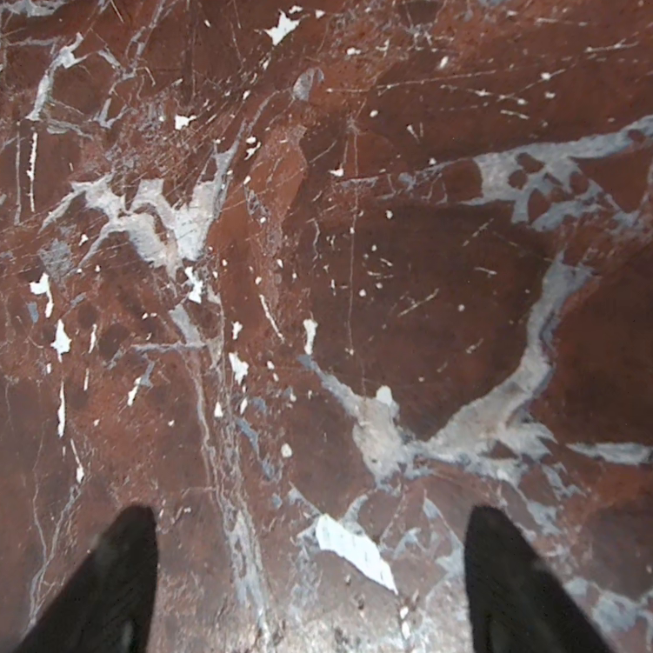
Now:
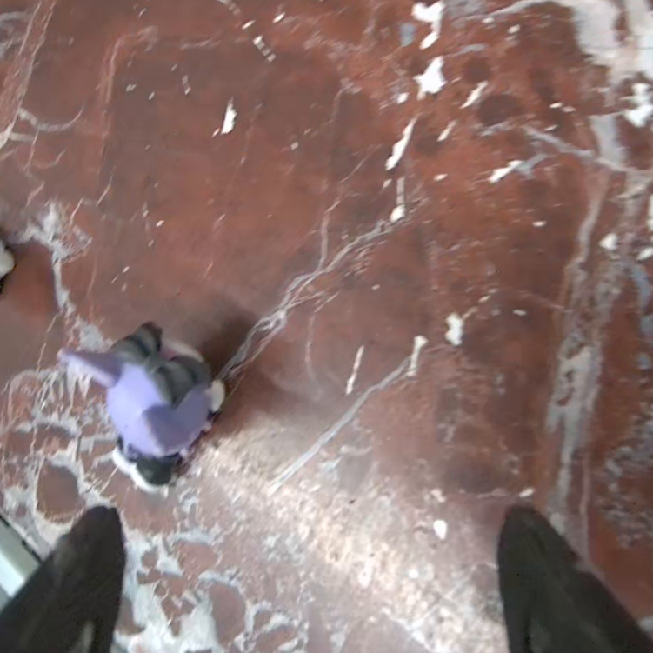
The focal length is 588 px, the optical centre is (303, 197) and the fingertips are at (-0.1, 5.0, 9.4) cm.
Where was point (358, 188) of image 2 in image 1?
[47, 467]
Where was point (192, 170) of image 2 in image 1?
out of view
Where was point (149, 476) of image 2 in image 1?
out of view
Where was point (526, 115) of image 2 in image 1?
[130, 335]
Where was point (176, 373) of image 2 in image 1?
out of view
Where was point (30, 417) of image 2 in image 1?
out of view
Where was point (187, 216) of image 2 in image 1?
out of view
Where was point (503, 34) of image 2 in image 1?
[93, 275]
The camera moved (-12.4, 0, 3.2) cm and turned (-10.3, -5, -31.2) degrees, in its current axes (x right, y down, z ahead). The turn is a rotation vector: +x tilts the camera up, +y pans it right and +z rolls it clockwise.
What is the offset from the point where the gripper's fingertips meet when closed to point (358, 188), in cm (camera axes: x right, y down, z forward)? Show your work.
Same point in image 1: (47, 467)
Lens distortion: small
With the camera's turn undone = (47, 467) rotated by (10.3, 5, 31.2) degrees = (46, 203)
Parallax in x = 46 - 358 = -312 px
Pixels from centre = 46 - 303 = -257 px
Depth = (focal length * move right - pixels from centre * move ahead) / parallax = (588 * (-12.4) - (-257) * 3.2) / (-312) = (-7291.2 - (-822.4)) / (-312) = -6468.8 / (-312) = 20.7 cm
Right of the camera = (x - centre x) * depth / focal length = (358 - 303) * 20.7 / 588 = 1.9 cm
Down from the camera = (y - centre y) * depth / focal length = (188 - 197) * 20.7 / 588 = -0.3 cm
From the fingertips = (right, down, depth) - fingertips = (1.9, -0.3, 20.7) - (-0.1, 5.0, 9.4) = (2.0, -5.3, 11.3) cm
Between the fingers? no
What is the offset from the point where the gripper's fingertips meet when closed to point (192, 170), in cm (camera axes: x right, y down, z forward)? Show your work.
Same point in image 1: out of view, so can't triangulate
Depth ~ 24.4 cm
Right of the camera = (x - centre x) * depth / focal length = (192 - 303) * 24.4 / 588 = -4.6 cm
Down from the camera = (y - centre y) * depth / focal length = (170 - 197) * 24.4 / 588 = -1.1 cm
From the fingertips = (right, down, depth) - fingertips = (-4.6, -1.1, 24.4) - (-0.1, 5.0, 9.4) = (-4.5, -6.1, 15.0) cm
Between the fingers? no
